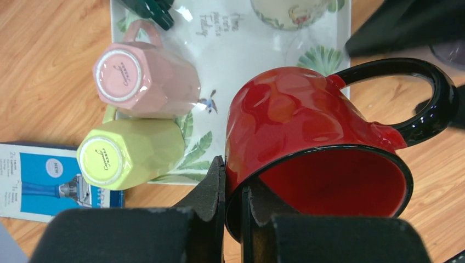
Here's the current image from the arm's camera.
How wide is the pink mug near (145, 76), so I know how far to open the claw?
1: 4 inches
2: 7 inches
3: 3 inches
4: 12 inches
Answer:
1
How far back from the lens is the blue packet?
1: 14 inches
2: 52 inches
3: 27 inches
Answer:
1
What distance separates the pink mug near (145, 76) from the camera?
1: 8 inches
2: 1 inch
3: 4 inches
4: 2 inches
Answer:
1
What's the z-distance of the red mug near (296, 120) from the camera?
1: 10 inches
2: 4 inches
3: 6 inches
Answer:
2
What distance is the lime mug near (129, 153) from the camera at?
1: 9 inches
2: 19 inches
3: 4 inches
Answer:
1
